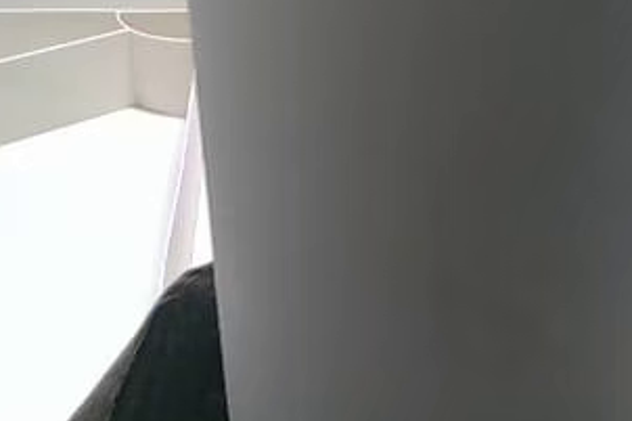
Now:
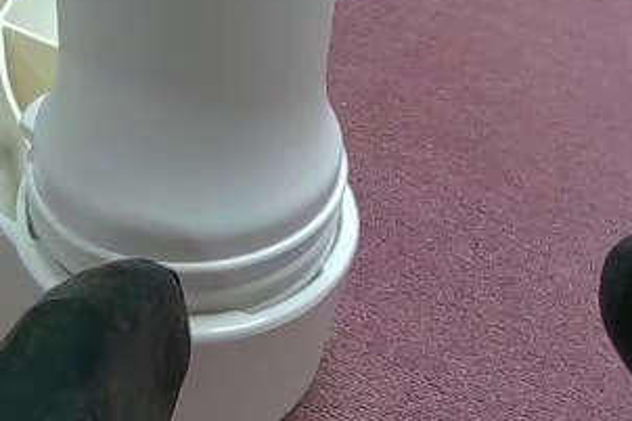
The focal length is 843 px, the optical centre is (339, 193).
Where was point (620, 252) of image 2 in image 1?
on the gripper
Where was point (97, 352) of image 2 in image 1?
on the gripper
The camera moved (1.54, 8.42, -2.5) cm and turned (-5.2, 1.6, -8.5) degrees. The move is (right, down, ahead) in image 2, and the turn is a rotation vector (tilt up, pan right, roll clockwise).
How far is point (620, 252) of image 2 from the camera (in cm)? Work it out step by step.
Match in image 1: it moves with the camera, so can't triangulate
Depth ≈ 10.1 cm
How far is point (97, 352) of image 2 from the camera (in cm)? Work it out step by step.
Match in image 1: it moves with the camera, so can't triangulate
Depth ≈ 7.4 cm
